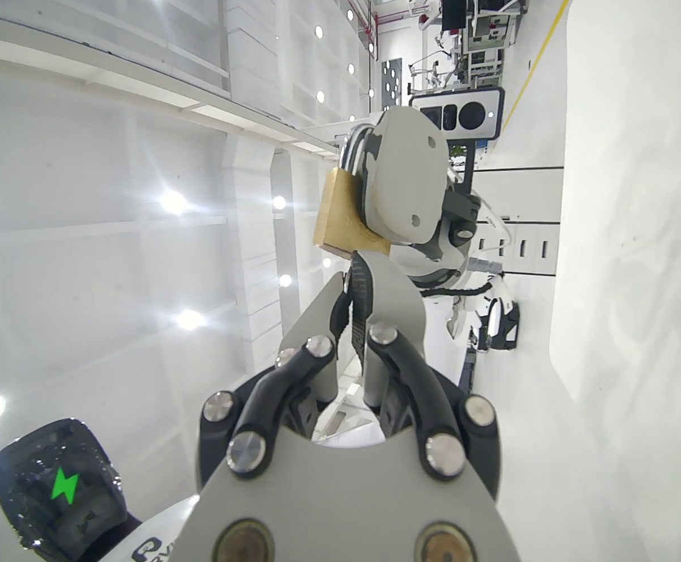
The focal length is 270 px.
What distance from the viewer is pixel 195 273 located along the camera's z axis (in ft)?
11.992

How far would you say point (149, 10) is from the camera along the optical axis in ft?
8.991

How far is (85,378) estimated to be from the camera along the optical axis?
2714mm

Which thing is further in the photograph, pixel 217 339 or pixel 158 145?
pixel 217 339

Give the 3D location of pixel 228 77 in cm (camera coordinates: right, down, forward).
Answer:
(-163.6, -298.6, 366.0)

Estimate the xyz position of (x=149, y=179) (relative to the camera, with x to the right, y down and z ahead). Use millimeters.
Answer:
(-2267, -1215, 3034)

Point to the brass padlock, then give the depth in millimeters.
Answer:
[340,210], 115 millimeters

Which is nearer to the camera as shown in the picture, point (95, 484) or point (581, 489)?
point (95, 484)

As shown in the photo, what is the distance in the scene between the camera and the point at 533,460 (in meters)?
2.467

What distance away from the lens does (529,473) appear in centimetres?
248.3

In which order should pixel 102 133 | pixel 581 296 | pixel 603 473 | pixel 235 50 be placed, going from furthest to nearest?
pixel 235 50, pixel 102 133, pixel 581 296, pixel 603 473

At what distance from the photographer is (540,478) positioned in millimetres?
2261

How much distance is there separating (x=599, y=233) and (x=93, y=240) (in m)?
3.800

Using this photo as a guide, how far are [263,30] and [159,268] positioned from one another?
396.1 centimetres

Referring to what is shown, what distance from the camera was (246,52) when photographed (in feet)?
11.834

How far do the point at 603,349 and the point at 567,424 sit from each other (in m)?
2.356

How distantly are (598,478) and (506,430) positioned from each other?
155.54 inches

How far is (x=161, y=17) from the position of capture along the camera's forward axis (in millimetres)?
2870
